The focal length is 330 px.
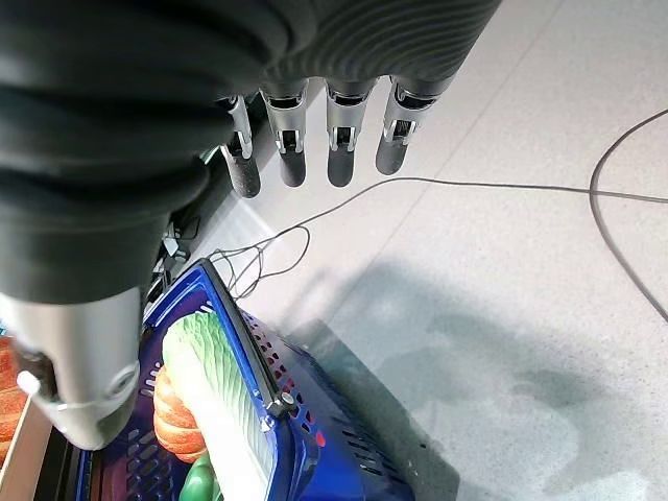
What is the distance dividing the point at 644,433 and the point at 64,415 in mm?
586

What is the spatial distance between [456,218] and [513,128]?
0.731 ft

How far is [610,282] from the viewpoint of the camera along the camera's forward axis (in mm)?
482

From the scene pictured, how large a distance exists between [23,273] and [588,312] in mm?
622

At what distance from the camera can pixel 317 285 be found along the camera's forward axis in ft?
2.943

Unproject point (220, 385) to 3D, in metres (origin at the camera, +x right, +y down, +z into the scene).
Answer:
(-0.110, 0.140, 0.385)

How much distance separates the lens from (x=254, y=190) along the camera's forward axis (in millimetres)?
179

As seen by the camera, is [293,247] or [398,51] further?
[293,247]

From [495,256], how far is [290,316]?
1.731ft

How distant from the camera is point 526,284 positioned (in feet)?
1.812

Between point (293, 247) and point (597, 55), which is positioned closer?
point (597, 55)

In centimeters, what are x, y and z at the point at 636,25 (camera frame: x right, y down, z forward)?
(60.4, -45.0, 61.2)

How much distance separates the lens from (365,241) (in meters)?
0.850

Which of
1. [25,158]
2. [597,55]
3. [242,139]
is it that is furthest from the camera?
[597,55]

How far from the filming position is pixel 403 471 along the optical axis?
0.535 metres

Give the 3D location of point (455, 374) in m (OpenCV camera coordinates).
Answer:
(0.233, 0.184, 0.558)

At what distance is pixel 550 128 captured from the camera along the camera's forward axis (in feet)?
2.113

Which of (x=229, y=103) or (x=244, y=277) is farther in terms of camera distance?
(x=244, y=277)

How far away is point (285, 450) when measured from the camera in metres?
0.251

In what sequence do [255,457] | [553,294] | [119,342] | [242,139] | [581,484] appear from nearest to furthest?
[119,342]
[242,139]
[255,457]
[581,484]
[553,294]

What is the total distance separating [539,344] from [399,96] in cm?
52.3

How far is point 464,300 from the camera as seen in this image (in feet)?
1.993

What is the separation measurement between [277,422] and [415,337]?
0.431 metres
